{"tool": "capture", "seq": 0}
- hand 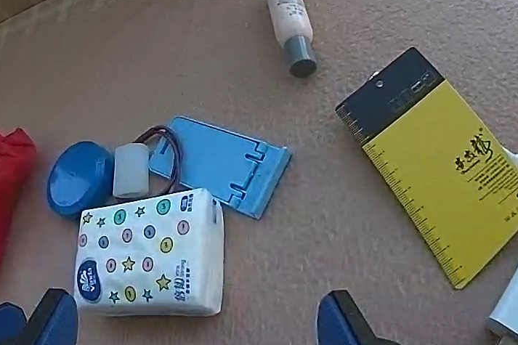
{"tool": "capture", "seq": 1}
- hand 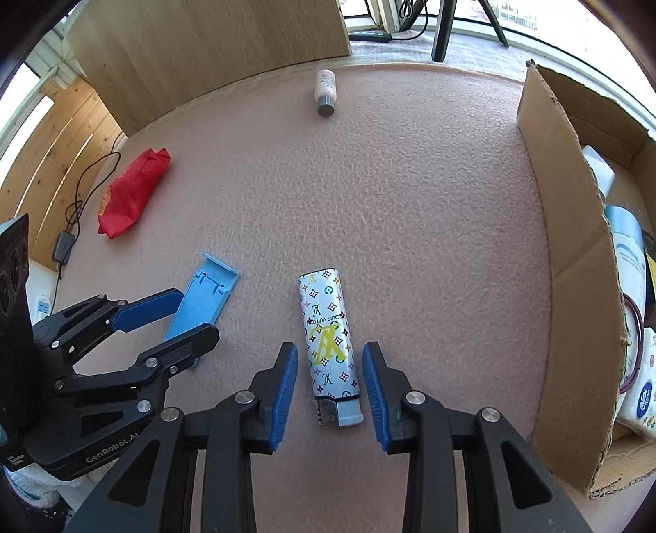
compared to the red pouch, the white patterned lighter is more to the right in this shot.
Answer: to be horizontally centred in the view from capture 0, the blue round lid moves right.
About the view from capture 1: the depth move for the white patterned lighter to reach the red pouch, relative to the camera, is farther
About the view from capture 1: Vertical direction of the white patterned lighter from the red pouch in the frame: down
